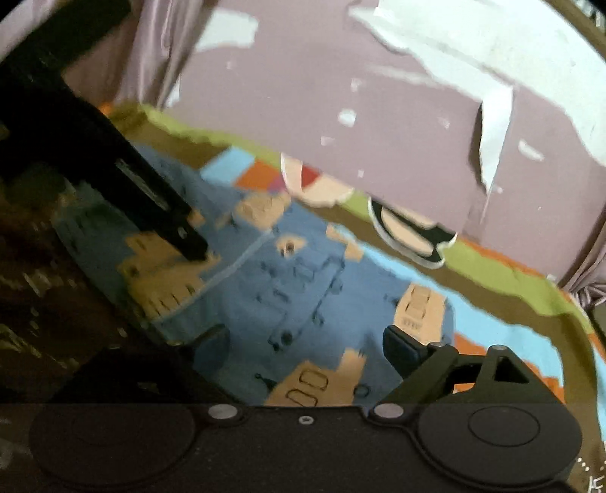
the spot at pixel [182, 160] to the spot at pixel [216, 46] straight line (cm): 25.9
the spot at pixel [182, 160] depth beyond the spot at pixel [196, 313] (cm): 16.9
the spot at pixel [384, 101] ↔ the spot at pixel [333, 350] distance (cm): 40.1
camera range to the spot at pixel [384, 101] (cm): 39.5
